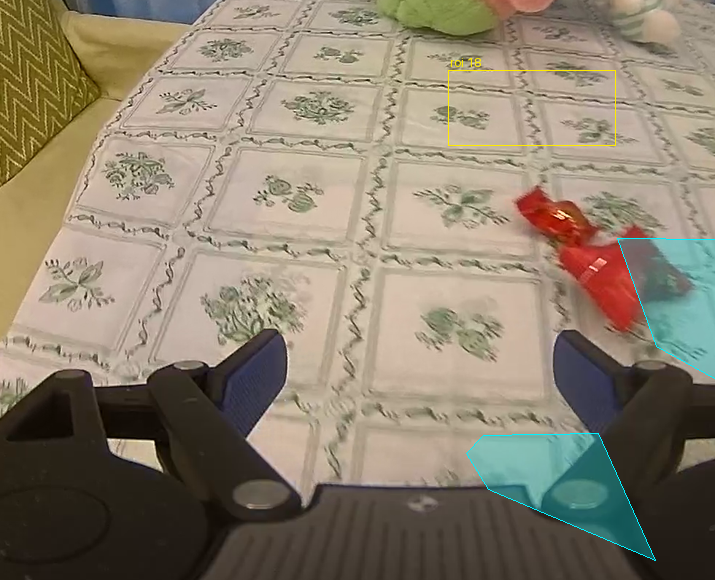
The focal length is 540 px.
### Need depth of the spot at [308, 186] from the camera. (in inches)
roughly 12.4 in

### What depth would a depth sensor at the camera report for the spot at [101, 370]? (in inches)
roughly 9.3 in

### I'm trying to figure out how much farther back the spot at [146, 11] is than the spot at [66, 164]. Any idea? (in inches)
roughly 5.9 in

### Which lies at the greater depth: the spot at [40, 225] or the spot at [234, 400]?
the spot at [40, 225]

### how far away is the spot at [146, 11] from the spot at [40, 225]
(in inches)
roughly 22.0 in

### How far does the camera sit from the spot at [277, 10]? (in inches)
roughly 19.1 in

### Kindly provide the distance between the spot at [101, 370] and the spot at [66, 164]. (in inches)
roughly 31.4 in

